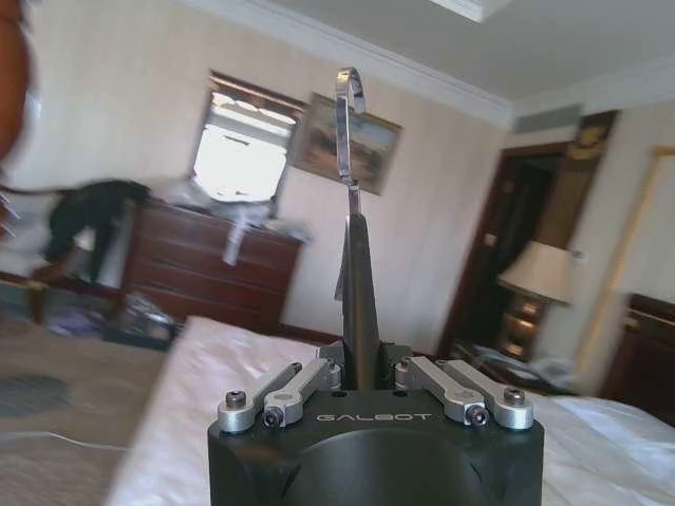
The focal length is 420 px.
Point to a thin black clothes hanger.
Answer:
(357,306)

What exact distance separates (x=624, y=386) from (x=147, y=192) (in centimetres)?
302.0

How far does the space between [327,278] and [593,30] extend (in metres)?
2.50

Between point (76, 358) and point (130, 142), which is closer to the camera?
point (76, 358)

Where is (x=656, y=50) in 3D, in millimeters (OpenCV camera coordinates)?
(1792, -1139, 2331)

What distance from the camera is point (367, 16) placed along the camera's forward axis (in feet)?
9.65

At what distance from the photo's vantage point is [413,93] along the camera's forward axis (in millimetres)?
3565

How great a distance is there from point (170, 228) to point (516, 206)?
2.88 metres

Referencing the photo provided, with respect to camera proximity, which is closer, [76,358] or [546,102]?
[76,358]

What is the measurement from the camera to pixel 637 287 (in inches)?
86.64

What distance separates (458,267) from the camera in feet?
12.85

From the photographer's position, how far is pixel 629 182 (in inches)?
95.60

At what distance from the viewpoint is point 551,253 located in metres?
2.48

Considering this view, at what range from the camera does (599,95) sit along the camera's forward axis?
2.81 meters

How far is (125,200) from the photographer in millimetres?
2529

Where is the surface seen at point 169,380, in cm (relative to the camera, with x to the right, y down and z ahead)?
(-45.0, 34.3, 110.8)

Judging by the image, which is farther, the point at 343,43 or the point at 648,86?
the point at 343,43

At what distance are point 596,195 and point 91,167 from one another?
3555mm
